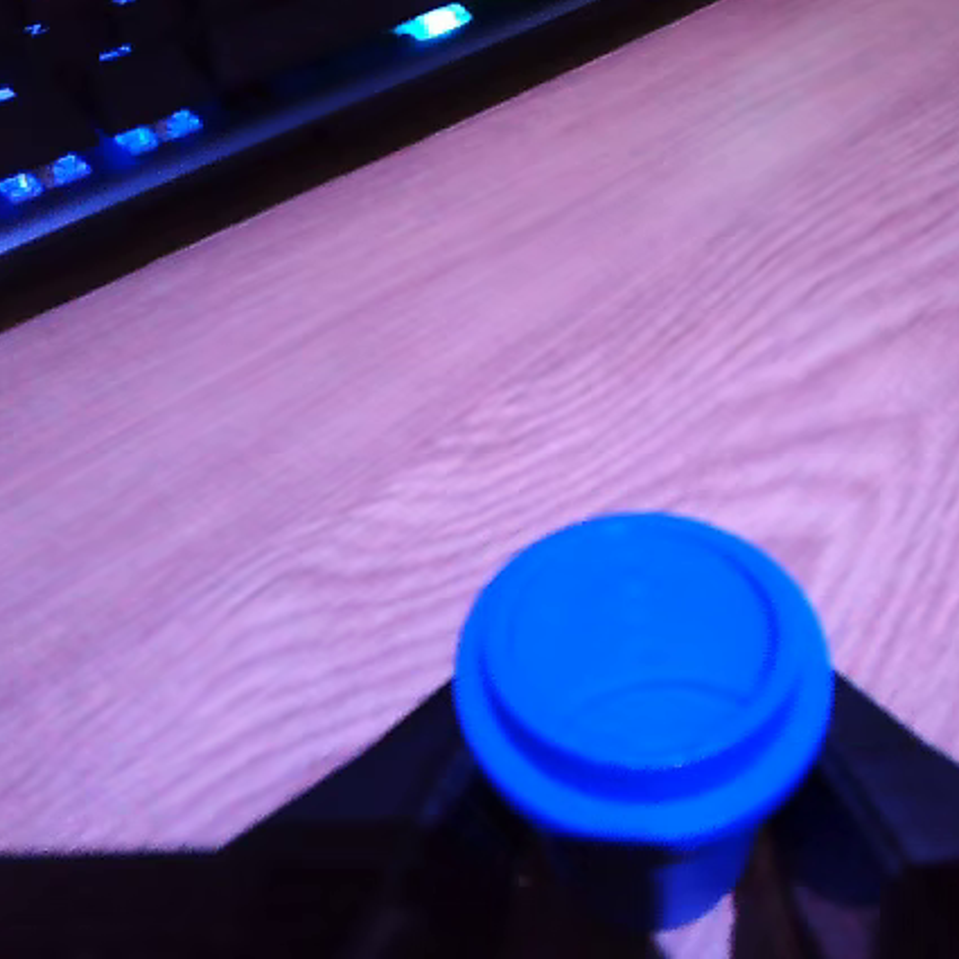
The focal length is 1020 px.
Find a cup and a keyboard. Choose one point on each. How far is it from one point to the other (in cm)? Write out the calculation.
Cup: pixel (644, 682), depth ≈ 8.2 cm
Keyboard: pixel (91, 44), depth ≈ 20.3 cm
Gap across the image ≈ 14.2 cm
Depth gap = 20.3 - 8.2 = 12.1 cm
Total distance = sqrt(gap across the image^2 + depth gap^2) = sqrt(14.2^2 + 12.1^2) = 18.7 cm
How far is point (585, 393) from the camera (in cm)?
18.4
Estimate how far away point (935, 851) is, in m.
0.075
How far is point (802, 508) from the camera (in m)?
0.164
